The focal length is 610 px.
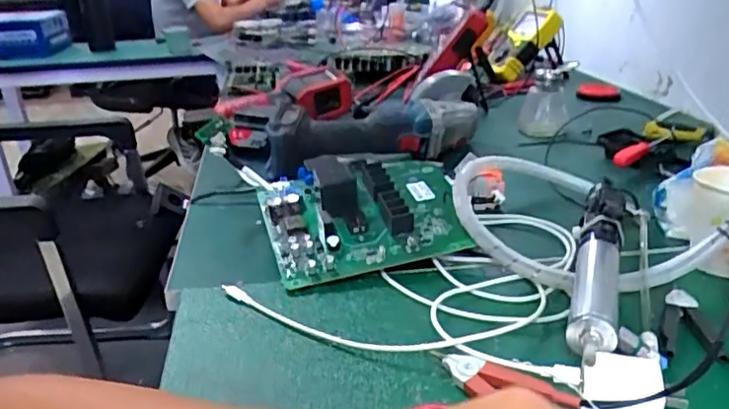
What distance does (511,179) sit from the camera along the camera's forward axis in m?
0.71

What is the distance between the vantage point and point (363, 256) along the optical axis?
54.6 centimetres

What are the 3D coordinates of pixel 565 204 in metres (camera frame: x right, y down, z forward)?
(0.238, 0.000, 0.728)

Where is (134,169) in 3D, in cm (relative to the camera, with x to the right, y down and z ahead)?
(-57.4, -8.9, 153.0)

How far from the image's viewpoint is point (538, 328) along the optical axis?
0.47m

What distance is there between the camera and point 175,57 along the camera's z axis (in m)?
1.66

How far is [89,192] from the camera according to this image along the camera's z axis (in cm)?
184.6

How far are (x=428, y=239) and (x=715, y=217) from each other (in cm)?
24.8

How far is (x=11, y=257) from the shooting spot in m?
1.07

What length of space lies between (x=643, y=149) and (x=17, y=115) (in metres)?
1.76

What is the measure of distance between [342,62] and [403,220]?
80.8 cm

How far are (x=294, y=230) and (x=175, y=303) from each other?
121 mm

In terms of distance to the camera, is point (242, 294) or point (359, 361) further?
point (242, 294)

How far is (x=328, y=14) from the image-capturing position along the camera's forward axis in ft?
6.76

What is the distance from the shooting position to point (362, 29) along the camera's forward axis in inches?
80.42

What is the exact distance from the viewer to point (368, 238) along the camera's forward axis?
56.1 cm

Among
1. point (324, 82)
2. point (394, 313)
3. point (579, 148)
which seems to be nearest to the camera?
point (394, 313)

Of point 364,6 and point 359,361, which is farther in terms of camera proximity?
point 364,6

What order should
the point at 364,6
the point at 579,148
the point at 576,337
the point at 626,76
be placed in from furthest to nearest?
the point at 364,6, the point at 626,76, the point at 579,148, the point at 576,337

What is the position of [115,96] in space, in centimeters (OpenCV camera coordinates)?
(-92.6, -40.4, 228.7)

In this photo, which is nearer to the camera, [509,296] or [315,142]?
[509,296]

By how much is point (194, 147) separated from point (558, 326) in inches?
88.86

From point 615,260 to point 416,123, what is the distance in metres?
0.38
